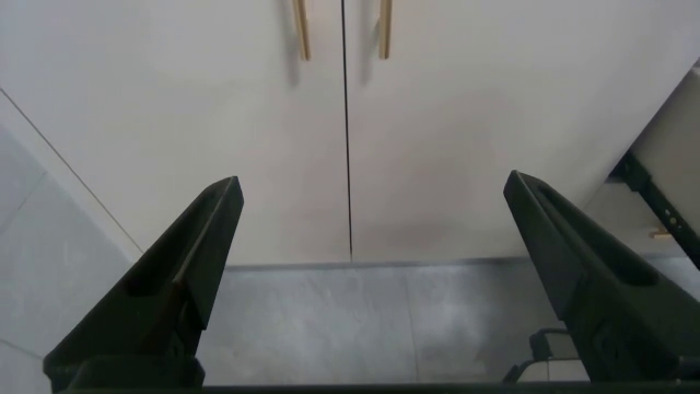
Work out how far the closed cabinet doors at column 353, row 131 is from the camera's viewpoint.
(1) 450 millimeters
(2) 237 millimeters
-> 1
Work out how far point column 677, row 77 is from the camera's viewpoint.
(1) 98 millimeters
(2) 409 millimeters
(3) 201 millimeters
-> 2
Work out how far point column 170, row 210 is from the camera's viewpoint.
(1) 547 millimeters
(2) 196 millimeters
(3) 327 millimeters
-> 1
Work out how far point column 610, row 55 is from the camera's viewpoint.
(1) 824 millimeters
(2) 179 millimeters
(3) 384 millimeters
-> 3
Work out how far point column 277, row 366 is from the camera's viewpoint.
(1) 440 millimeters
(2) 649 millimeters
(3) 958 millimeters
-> 2
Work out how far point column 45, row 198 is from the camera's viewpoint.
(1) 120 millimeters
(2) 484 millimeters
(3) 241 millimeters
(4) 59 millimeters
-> 2
